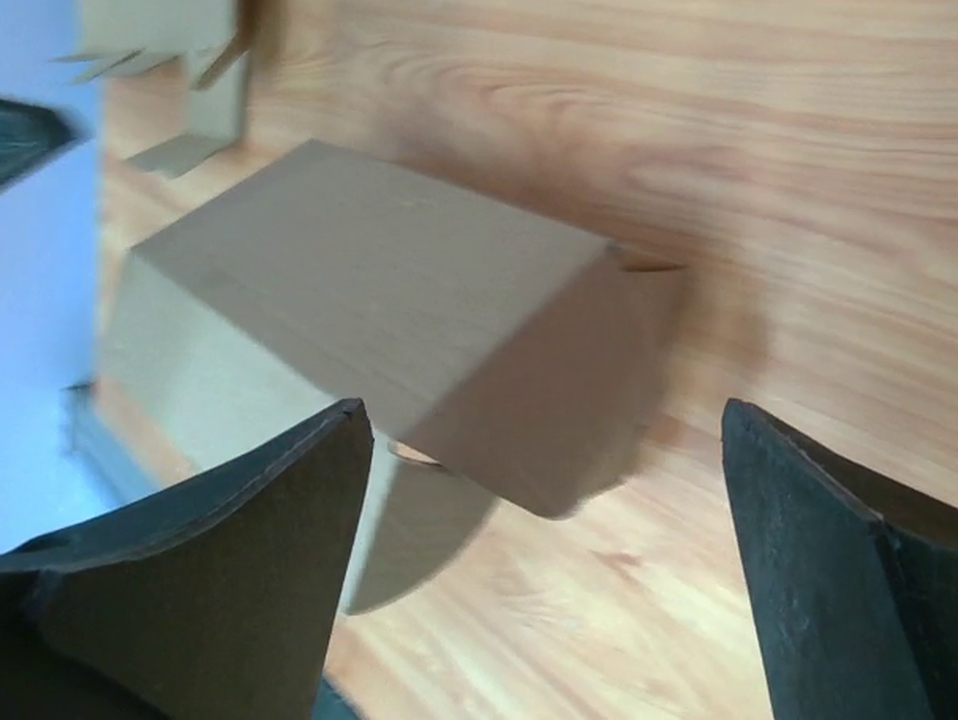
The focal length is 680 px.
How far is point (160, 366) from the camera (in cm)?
24.3
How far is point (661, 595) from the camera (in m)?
0.272
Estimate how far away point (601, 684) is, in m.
0.295
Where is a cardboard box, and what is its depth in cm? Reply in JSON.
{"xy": [353, 280], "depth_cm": 22.0}
